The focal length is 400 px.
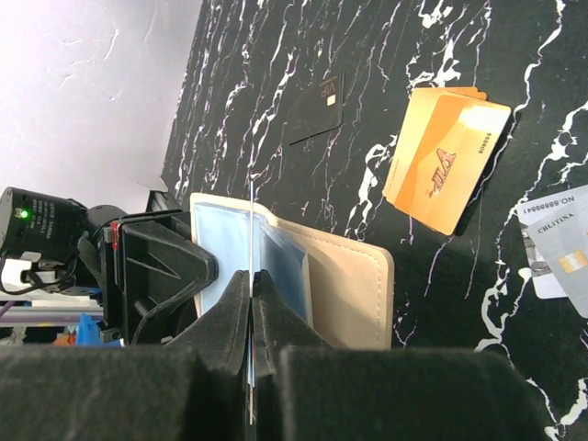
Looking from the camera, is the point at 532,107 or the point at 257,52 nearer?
the point at 532,107

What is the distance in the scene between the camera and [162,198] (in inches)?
32.20

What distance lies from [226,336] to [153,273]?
0.202m

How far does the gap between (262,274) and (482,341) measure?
18.0 centimetres

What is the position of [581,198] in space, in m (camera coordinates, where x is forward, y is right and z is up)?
(0.215, 0.145, 0.011)

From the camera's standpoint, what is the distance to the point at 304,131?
42.4 centimetres

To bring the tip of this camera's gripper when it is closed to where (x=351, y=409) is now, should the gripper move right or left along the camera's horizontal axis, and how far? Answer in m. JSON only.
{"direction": "right", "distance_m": 0.020}

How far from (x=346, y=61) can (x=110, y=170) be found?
583 millimetres

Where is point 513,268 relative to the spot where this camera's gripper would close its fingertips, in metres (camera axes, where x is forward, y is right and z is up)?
(0.094, 0.142, -0.008)

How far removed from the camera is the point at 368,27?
0.364 metres

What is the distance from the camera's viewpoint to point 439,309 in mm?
276

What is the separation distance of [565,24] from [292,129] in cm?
25.7

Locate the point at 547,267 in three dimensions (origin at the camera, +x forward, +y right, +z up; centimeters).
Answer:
(22.4, 13.4, -2.5)

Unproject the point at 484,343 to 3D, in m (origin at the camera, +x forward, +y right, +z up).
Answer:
(0.249, 0.114, -0.074)

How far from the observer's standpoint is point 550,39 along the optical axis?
0.792 feet

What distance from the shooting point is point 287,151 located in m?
0.448

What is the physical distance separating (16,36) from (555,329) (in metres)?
0.802

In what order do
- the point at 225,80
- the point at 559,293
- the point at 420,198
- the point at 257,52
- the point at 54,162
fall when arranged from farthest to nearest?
the point at 54,162 → the point at 225,80 → the point at 257,52 → the point at 420,198 → the point at 559,293

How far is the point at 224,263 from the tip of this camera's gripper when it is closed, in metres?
0.079

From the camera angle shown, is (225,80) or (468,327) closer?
(468,327)

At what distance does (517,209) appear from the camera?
24.3 centimetres

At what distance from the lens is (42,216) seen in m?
0.292

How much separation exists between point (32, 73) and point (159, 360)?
0.804 metres

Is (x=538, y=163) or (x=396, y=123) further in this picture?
(x=396, y=123)

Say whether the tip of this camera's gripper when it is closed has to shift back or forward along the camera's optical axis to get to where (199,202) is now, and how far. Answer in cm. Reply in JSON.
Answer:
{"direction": "forward", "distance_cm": 8.4}

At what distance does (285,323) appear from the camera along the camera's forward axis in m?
0.091

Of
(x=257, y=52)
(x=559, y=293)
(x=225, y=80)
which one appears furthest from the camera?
(x=225, y=80)
